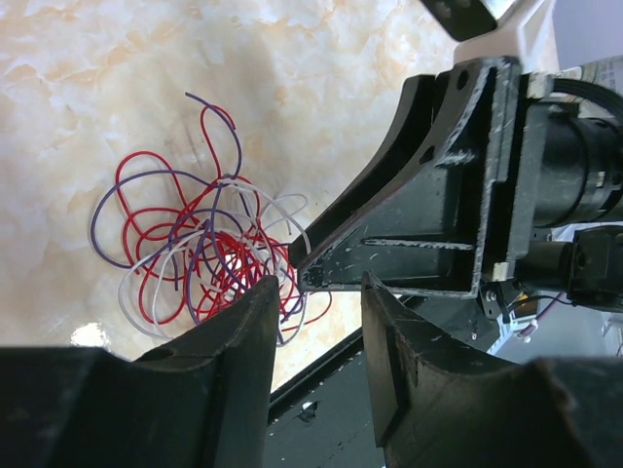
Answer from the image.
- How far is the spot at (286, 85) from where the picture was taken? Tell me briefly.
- The estimated depth of the spot at (286, 85) from the camera is 29.3 centimeters.
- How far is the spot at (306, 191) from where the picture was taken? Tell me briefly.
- The estimated depth of the spot at (306, 191) from the camera is 30.7 centimeters.
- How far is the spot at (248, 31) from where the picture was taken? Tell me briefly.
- The estimated depth of the spot at (248, 31) from the camera is 27.4 centimeters.
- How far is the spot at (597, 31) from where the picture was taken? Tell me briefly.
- The estimated depth of the spot at (597, 31) from the camera is 58.5 centimeters.
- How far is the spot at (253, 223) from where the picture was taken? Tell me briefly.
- The estimated depth of the spot at (253, 223) from the camera is 27.8 centimeters.
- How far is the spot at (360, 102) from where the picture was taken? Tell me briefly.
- The estimated depth of the spot at (360, 102) from the camera is 33.9 centimeters.
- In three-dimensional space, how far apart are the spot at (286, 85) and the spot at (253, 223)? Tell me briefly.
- The spot at (253, 223) lies at a distance from the spot at (286, 85) of about 11.1 centimeters.
